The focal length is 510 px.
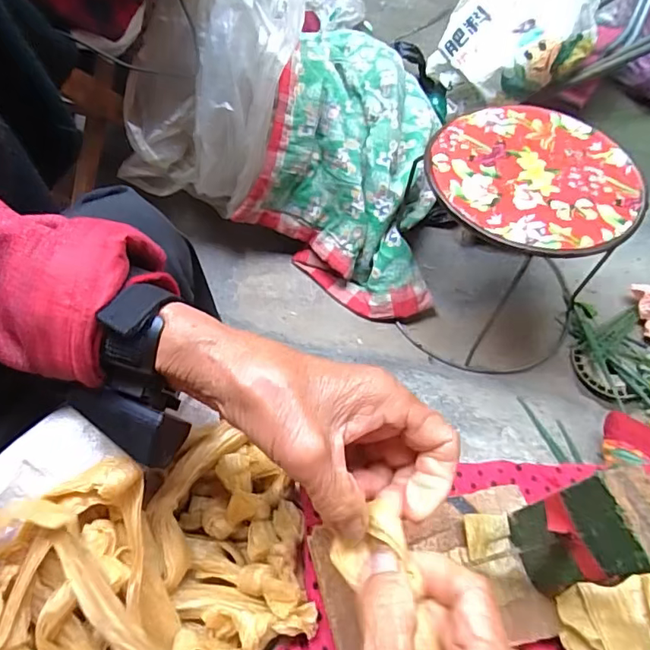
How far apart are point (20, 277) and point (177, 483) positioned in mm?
181

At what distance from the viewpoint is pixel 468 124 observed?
30.50 inches

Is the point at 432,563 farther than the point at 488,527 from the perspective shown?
No

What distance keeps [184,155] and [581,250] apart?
26.43 inches

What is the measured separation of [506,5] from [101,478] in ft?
3.53

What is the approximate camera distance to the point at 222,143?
0.79m

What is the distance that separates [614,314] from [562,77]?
1.613 ft

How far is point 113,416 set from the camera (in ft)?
0.93

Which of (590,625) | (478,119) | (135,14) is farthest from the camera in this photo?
(478,119)

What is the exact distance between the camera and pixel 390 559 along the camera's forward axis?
0.25 metres

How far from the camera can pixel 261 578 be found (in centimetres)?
33.9

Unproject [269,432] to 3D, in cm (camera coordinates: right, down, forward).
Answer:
(-2.7, 4.7, 23.7)

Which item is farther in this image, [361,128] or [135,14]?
[361,128]

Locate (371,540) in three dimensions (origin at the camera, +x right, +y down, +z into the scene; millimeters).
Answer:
(19, 97, 256)

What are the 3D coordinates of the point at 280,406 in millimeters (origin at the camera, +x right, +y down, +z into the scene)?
(-22, 35, 236)

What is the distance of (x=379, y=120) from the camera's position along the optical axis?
0.88m

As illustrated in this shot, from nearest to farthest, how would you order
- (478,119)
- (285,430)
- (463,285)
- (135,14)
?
(285,430)
(135,14)
(478,119)
(463,285)

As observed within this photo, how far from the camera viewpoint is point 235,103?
2.410 feet

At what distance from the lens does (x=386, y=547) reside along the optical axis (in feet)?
0.82

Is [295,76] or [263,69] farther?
[295,76]

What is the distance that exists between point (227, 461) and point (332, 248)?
58.9 centimetres

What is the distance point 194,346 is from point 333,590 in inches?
6.72

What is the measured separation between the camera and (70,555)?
0.919 ft
